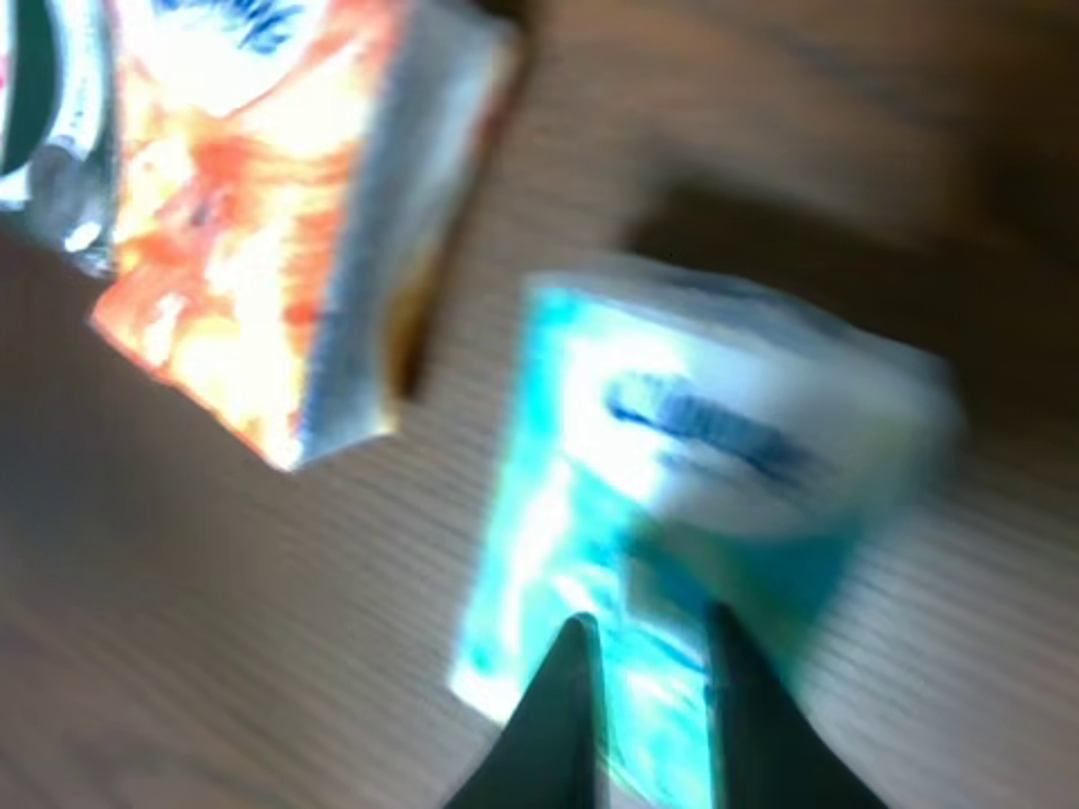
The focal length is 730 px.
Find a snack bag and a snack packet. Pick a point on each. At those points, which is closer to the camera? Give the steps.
Snack bag: at (14, 66), depth ~ 11.3 cm
Snack packet: at (309, 104), depth ~ 8.8 cm
Depths: 8.8 < 11.3
Closer: snack packet
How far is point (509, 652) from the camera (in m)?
0.111
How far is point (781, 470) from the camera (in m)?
0.084
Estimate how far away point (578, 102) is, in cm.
10.9
